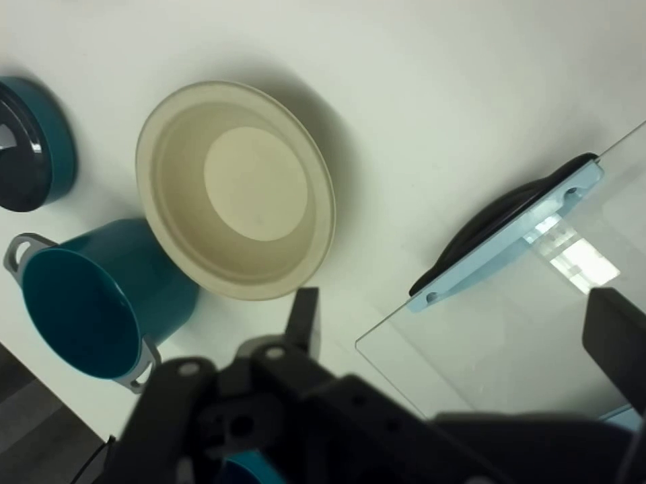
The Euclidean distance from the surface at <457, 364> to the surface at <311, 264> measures 5.3 in.
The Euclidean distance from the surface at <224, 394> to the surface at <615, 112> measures 10.3 in.
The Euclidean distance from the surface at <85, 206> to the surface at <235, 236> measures 6.3 in.
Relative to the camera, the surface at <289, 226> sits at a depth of 14.8 in.
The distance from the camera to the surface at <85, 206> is 18.1 in.
